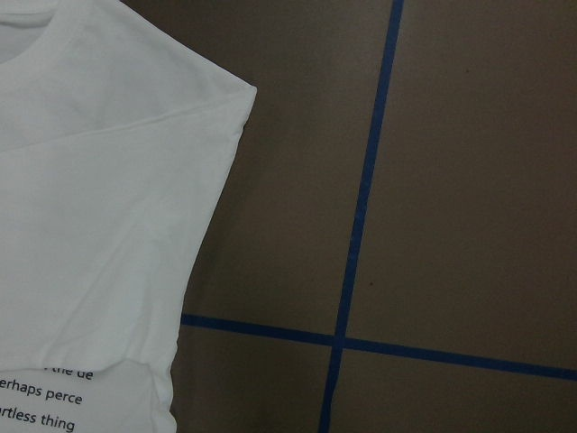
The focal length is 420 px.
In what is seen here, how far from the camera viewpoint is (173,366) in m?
0.373

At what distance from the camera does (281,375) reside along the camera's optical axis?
1.236 ft

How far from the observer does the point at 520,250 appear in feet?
1.272

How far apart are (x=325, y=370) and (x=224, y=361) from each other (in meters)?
0.092

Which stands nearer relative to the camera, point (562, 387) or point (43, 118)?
point (43, 118)

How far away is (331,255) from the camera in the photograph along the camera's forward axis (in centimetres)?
37.9

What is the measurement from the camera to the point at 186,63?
372 mm

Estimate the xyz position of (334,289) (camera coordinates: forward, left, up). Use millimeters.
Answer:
(379, -41, -67)

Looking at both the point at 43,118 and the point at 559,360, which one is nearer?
the point at 43,118

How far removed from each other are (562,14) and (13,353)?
584 millimetres

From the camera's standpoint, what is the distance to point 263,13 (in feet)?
1.230

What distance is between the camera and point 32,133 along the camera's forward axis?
365 mm

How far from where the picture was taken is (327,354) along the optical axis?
37.9cm

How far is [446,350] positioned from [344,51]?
289 millimetres

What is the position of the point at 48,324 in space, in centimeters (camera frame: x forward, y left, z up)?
(36.3, 21.1, -9.5)

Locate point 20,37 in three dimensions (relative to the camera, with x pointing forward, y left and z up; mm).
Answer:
(365, 237, 156)

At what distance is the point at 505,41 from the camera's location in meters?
0.386

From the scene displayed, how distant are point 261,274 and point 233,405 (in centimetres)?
12.0

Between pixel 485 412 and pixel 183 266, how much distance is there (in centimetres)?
31.0

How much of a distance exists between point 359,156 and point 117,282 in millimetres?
244
